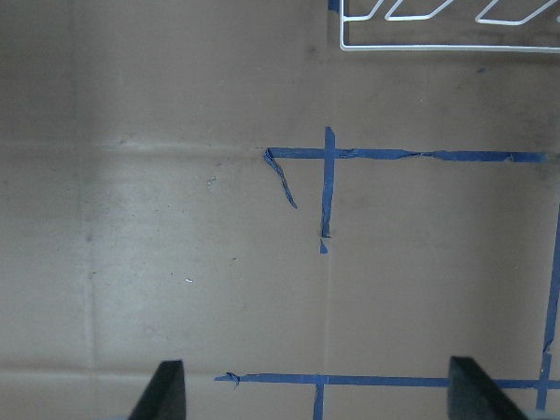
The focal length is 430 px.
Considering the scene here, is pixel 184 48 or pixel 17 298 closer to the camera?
pixel 184 48

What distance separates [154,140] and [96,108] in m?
0.065

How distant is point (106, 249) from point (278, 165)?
0.199 metres

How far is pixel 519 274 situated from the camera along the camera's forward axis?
17.58 inches

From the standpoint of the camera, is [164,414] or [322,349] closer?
[164,414]

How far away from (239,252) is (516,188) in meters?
0.288

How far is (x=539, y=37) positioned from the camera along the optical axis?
1.357 ft

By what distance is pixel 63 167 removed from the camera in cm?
44.1

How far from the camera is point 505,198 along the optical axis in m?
0.436

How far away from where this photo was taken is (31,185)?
44.4 centimetres

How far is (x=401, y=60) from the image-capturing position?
0.420 meters

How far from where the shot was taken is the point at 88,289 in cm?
45.8

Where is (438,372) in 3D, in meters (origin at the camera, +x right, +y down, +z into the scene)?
(0.169, 0.174, 0.462)

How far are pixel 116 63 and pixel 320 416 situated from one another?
16.68 inches

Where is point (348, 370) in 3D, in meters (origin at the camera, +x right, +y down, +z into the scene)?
(0.073, 0.171, 0.463)

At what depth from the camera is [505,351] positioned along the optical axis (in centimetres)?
45.8

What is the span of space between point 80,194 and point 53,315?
0.445 ft

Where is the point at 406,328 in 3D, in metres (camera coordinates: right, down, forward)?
(0.133, 0.125, 0.456)

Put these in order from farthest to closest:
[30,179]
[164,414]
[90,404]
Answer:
1. [90,404]
2. [30,179]
3. [164,414]

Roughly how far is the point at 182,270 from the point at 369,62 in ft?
0.921

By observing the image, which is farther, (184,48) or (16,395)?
(16,395)

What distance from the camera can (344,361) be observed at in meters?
0.462

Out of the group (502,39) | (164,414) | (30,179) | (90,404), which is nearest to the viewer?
(164,414)
